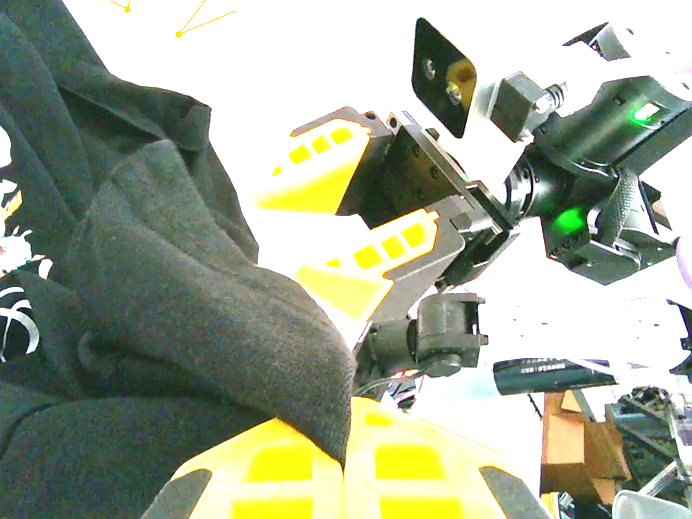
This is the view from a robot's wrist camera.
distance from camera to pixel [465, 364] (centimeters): 47.2
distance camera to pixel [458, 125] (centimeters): 18.3
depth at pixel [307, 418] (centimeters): 8.0
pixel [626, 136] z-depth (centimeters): 21.2
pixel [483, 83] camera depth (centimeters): 16.0
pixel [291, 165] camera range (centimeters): 20.3
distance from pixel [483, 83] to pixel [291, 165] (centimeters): 9.1
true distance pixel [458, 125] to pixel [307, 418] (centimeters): 14.7
